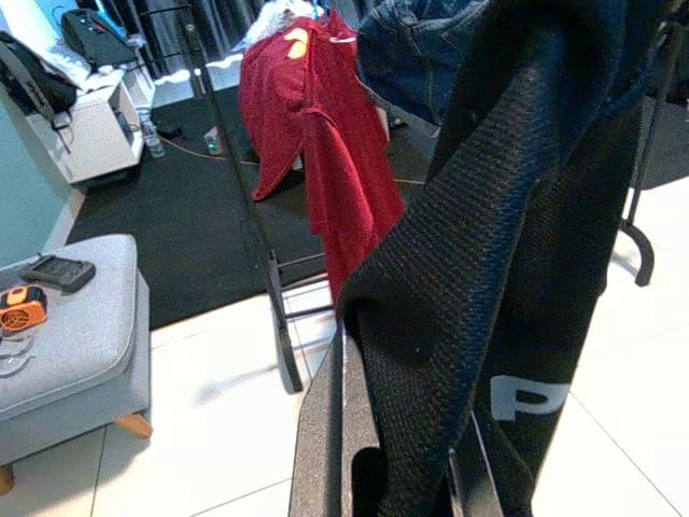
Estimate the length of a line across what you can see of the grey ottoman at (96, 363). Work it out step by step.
Actual span ≈ 25.9 cm
Edge pixels: (26, 365), (149, 362)
Span in the image = sqrt((149 - 26)^2 + (365 - 362)^2) = 123 px
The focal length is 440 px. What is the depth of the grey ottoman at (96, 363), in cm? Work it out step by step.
Distance from the camera = focal length * actual span / span in the image = 440 * 25.9 / 123 = 92.7 cm
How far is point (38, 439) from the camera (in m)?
0.92
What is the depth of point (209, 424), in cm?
108.5
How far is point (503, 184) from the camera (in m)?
0.07
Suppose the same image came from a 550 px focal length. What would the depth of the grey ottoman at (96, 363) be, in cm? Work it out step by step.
Distance from the camera = focal length * actual span / span in the image = 550 * 25.9 / 123 = 115.8 cm
